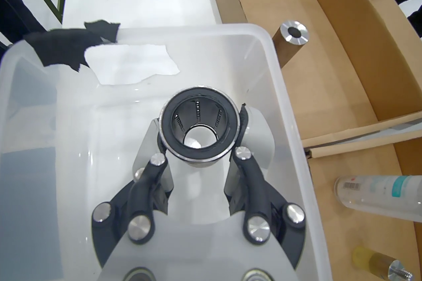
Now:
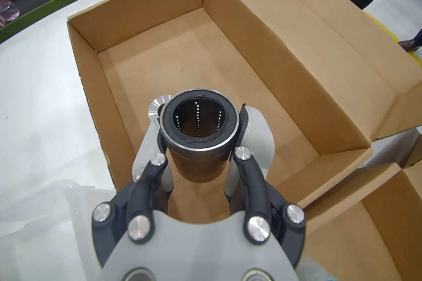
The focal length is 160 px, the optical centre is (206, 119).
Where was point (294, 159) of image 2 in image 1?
[361, 117]
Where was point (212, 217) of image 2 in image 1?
hidden
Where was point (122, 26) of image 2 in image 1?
out of view
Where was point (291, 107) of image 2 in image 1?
[368, 78]
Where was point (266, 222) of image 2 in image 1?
on the gripper
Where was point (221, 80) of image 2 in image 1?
[315, 39]
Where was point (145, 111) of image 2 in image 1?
hidden
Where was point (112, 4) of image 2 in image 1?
out of view
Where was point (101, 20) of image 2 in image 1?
out of view
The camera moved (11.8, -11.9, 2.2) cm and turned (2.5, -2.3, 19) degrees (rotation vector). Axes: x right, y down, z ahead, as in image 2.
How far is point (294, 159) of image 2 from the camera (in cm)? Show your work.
Match in image 1: (361, 117)
Lens distortion: too large to triangulate
Depth by eye ~ 18.8 cm
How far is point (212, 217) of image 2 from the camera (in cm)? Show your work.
Match in image 1: hidden, so can't triangulate
Depth by eye ~ 17.2 cm
